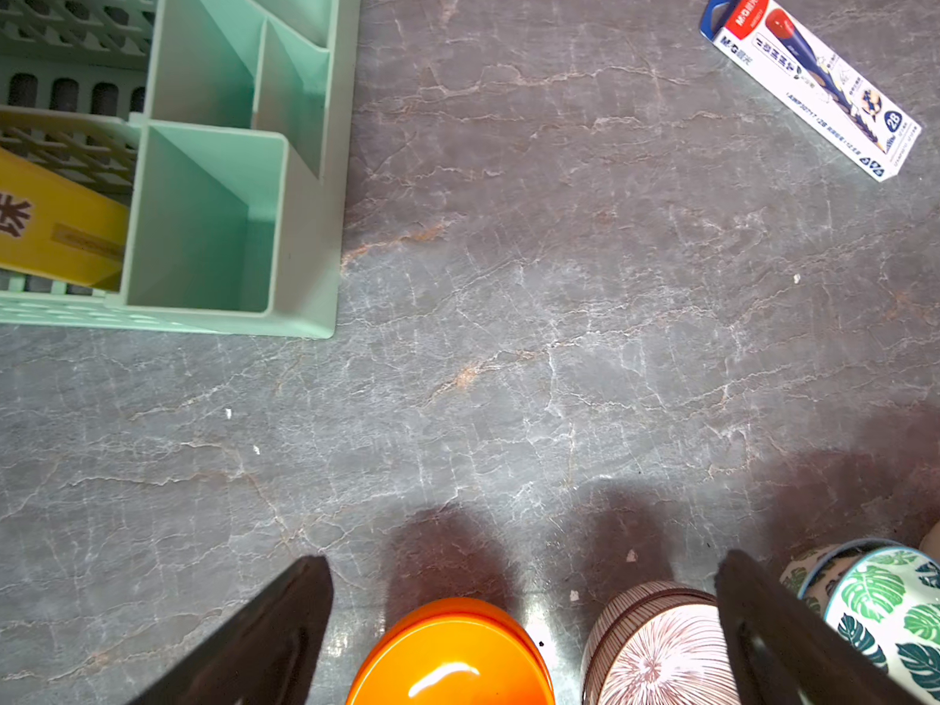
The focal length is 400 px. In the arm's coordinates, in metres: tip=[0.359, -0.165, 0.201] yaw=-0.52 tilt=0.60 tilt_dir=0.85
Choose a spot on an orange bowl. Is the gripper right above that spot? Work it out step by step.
Orange bowl: at (456, 654)
Going straight down, the gripper lands at: (486, 456)
Gap right in the image: about -0.019 m
Gap up in the image: about -0.098 m
Image right, in the arm's axes = (cos(yaw), sin(yaw)) = (cos(-0.52), sin(-0.52)) = (0.868, -0.497)
Image up, in the arm's axes = (-sin(yaw), cos(yaw)) = (0.497, 0.868)
Move = gap right * image right + gap up * image up = -0.019 * (0.868, -0.497) + (-0.098) * (0.497, 0.868) = (-0.065, -0.076) m
Goal = tip + move = (0.359, -0.165) + (-0.065, -0.076) = (0.294, -0.241) m
Distance to move = sqrt((-0.065)^2 + (-0.076)^2) = 0.100 m
Lined up (within 0.02 m)? 0.100 >= 0.02, so no
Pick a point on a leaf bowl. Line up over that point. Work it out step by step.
Leaf bowl: at (896, 607)
Going straight down, the gripper lands at: (486, 456)
Gap right in the image: about 0.279 m
Gap up in the image: about -0.096 m
Image right, in the arm's axes = (cos(yaw), sin(yaw)) = (cos(-0.52), sin(-0.52)) = (0.868, -0.497)
Image up, in the arm's axes = (-sin(yaw), cos(yaw)) = (0.497, 0.868)
Move = gap right * image right + gap up * image up = 0.279 * (0.868, -0.497) + (-0.096) * (0.497, 0.868) = (0.194, -0.222) m
Goal = tip + move = (0.359, -0.165) + (0.194, -0.222) = (0.553, -0.387) m
Distance to move = sqrt(0.194^2 + (-0.222)^2) = 0.295 m
Already lined up (within 0.02 m)? 0.295 >= 0.02, so no
